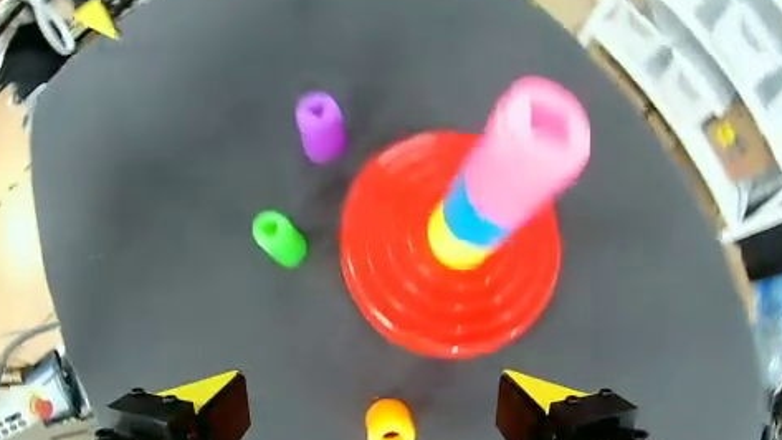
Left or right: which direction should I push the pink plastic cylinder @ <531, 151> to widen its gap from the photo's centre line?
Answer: Right.
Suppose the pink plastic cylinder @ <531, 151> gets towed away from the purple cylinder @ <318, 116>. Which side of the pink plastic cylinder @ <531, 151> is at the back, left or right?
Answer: Left.
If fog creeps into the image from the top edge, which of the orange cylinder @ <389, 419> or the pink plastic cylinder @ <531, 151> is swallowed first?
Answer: The pink plastic cylinder.
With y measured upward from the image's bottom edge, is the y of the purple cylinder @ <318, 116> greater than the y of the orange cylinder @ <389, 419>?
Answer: Yes.
